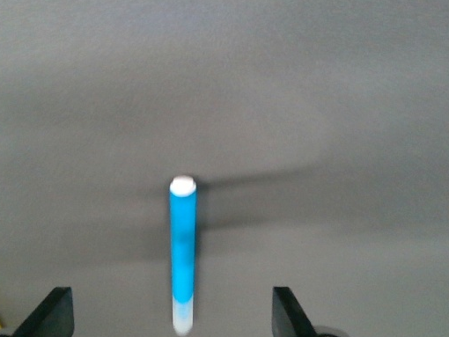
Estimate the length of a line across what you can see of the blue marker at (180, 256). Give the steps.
Physical size ≈ 1.5 cm
Opposite edges: (171, 256), (194, 256)
Apparent size = 194 − 171 = 23 px
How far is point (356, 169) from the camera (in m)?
0.187
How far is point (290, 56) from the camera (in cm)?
16.1
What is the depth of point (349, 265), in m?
0.221
